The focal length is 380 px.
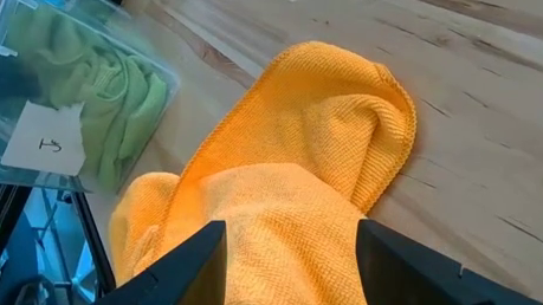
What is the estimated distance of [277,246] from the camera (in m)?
0.17

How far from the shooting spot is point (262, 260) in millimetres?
160

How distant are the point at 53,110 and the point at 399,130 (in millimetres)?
268

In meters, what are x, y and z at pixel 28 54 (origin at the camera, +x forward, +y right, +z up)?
(0.275, -0.176, 0.071)

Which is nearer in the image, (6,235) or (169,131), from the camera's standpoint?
(169,131)

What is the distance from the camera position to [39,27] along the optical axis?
0.27m

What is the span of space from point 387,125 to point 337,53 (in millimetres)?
53

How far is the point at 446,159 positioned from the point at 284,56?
0.368 ft

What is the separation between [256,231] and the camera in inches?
6.80

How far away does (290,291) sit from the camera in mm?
154

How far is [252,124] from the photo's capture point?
265mm

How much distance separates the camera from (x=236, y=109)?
10.66 inches

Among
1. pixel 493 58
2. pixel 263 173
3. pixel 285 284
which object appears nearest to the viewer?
pixel 285 284

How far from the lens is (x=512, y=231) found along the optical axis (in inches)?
6.21

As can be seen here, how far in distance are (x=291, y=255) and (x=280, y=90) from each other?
0.12m

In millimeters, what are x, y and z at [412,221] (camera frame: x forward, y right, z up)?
(185, 68, -34)

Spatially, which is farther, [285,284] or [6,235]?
[6,235]

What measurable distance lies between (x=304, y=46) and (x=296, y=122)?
4.6cm

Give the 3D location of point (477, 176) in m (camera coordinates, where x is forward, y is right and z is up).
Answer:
(0.172, 0.091, -0.011)

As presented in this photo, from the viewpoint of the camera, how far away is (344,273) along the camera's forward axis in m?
0.16

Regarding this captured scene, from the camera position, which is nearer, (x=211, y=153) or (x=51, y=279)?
(x=211, y=153)

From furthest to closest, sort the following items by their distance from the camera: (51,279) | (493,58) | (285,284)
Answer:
(51,279) > (493,58) > (285,284)

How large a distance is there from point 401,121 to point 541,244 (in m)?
0.08
